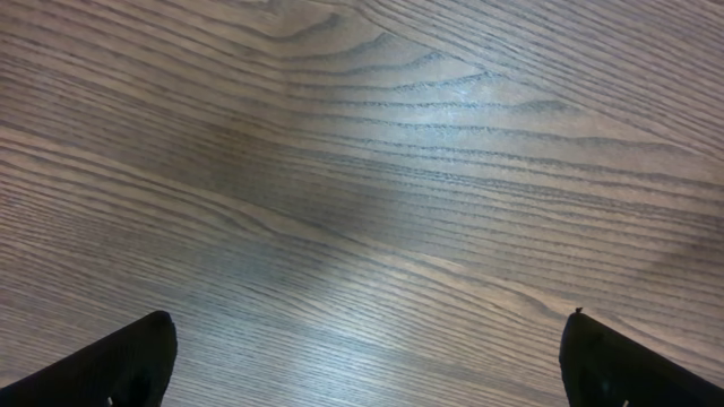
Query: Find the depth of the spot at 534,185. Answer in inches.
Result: 9.2 in
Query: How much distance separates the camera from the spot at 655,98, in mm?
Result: 226 mm
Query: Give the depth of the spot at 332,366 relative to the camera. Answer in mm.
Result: 258 mm
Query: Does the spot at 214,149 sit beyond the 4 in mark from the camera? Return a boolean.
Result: true
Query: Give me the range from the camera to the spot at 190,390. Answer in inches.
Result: 10.1 in
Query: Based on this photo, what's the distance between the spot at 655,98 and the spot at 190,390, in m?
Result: 0.363 m
